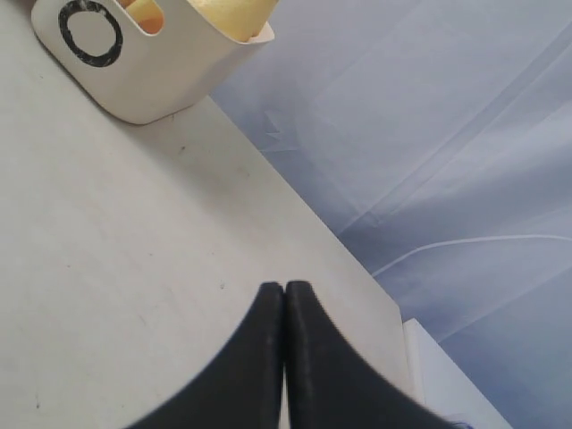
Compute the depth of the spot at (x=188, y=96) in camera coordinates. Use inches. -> The spot at (x=188, y=96) sits 19.9 in from the camera.
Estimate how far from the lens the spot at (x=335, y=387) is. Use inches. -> Seen from the camera, the spot at (x=335, y=387) lies at a depth of 2.7 in.
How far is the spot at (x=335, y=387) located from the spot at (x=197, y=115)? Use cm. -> The straight-line distance between the spot at (x=335, y=387) and the spot at (x=197, y=115) is 56.9 cm.
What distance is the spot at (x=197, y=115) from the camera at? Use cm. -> From where the picture was taken, the spot at (x=197, y=115) is about 60.6 cm away.
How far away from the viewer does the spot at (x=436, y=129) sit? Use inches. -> The spot at (x=436, y=129) has a depth from the camera of 28.8 in.
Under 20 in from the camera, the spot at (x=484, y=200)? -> nope
